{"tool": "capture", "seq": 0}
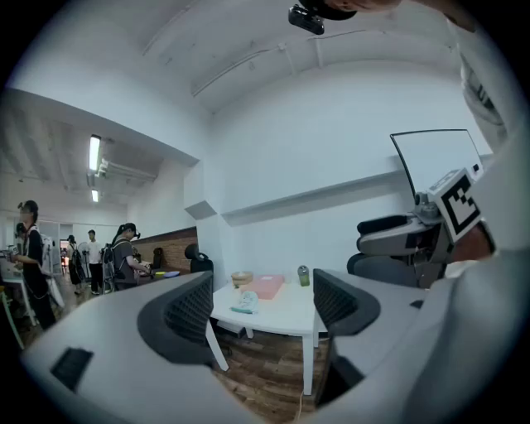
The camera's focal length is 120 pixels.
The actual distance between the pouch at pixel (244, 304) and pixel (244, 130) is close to 164 cm.
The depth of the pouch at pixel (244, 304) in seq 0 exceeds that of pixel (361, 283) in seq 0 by 62 cm.
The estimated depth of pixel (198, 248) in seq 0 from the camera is 150 cm.
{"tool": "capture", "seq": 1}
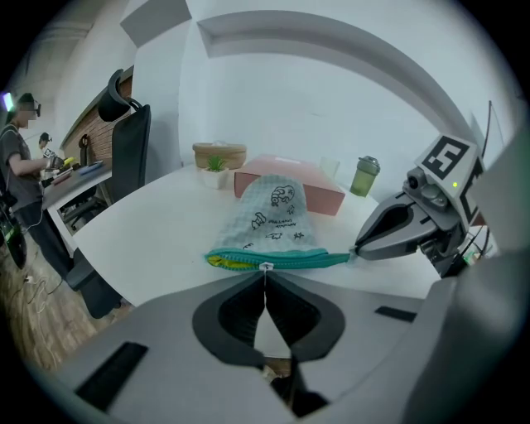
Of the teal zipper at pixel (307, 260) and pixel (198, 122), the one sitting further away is pixel (198, 122).
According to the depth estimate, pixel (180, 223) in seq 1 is 18 cm from the camera.
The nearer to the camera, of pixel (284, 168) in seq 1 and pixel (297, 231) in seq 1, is pixel (297, 231) in seq 1.
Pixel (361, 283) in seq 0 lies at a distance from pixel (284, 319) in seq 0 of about 68 cm.
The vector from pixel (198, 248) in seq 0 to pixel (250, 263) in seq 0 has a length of 75 cm.
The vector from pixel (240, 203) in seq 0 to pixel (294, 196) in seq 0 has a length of 53 cm.
